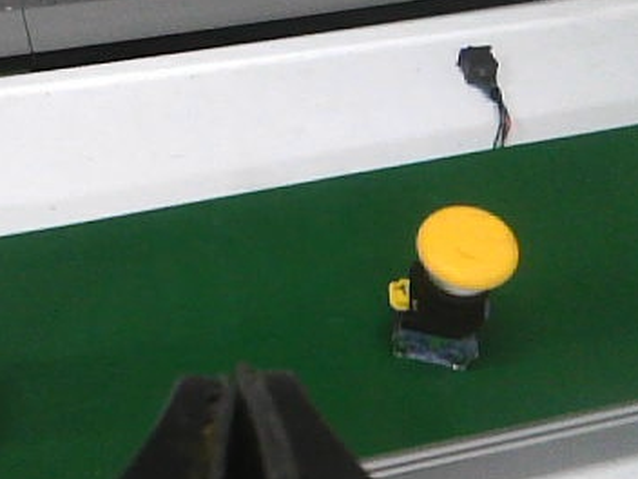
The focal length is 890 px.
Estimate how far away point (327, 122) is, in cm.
56.4
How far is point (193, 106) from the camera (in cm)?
57.1
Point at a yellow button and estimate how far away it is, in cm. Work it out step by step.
Pixel: (468, 249)
Opposite edges: (417, 248), (517, 248)
Span in pixels = 517 - 417 = 100 px
True span ≈ 3.7 cm
Distance = focal length * true span / span in pixels = 890 * 3.7 / 100 = 32.9 cm
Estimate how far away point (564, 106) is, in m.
0.574
